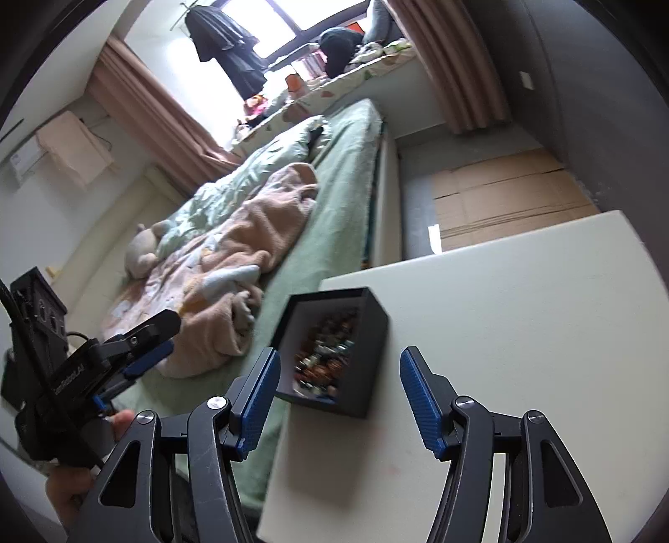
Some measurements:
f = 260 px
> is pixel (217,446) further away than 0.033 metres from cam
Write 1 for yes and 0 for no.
1
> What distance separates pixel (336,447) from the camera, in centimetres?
21.6 centimetres
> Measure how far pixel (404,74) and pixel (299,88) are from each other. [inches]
28.1 inches
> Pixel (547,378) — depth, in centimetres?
15.0 centimetres
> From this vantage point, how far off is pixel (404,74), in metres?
1.102 metres
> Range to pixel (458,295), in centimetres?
24.8 centimetres
